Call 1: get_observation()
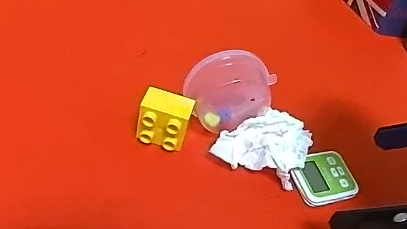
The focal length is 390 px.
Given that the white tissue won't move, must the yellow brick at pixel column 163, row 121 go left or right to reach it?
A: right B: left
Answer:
A: right
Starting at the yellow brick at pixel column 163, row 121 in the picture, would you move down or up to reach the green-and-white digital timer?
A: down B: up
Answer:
A: down
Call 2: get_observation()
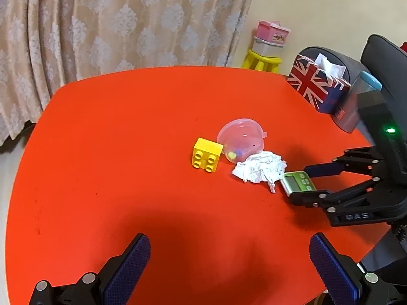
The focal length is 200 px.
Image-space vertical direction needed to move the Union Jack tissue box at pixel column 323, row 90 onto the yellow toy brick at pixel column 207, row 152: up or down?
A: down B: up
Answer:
A: down
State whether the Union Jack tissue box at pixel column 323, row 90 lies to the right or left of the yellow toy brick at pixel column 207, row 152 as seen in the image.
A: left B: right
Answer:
B: right
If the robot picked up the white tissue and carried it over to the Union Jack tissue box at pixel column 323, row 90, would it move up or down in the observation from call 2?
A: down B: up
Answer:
B: up
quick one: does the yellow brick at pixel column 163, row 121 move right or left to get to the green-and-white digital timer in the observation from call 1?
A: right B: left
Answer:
A: right
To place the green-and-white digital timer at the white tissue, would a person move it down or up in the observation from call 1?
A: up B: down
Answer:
A: up
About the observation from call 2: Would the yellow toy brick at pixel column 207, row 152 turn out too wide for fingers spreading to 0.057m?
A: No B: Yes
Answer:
A: No
